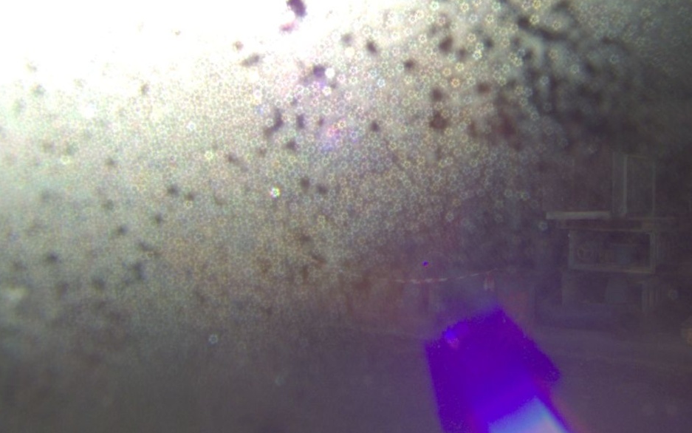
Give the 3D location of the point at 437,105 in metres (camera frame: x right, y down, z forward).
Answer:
(2.94, -3.43, 23.08)

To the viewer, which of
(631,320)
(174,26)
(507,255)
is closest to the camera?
(631,320)

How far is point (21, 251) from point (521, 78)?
1267cm

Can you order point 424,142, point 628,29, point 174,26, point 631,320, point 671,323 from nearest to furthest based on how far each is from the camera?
1. point 631,320
2. point 671,323
3. point 628,29
4. point 174,26
5. point 424,142

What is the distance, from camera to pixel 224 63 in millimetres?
19915

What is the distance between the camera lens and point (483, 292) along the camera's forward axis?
25.5 feet

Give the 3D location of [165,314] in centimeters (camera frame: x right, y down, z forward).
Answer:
(-210, 109, 859)

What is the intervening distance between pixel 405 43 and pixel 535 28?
3.38 meters

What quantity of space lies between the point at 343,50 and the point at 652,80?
8071 mm

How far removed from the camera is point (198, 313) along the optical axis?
28.4 feet

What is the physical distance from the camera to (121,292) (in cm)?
1015

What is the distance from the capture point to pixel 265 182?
20.4 m

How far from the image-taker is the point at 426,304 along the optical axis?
838 cm

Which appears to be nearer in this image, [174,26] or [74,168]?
[74,168]

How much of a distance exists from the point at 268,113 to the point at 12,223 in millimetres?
14715

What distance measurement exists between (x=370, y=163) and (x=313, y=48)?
7525 millimetres

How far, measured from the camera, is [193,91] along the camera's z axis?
23.9 meters

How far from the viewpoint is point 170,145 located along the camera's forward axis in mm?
10778

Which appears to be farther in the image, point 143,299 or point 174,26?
point 174,26

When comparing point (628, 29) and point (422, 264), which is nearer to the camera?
point (422, 264)

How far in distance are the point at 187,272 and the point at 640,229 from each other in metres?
5.83

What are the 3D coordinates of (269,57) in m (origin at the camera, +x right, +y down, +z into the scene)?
(-2.00, -4.01, 18.96)

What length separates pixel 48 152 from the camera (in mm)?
15031
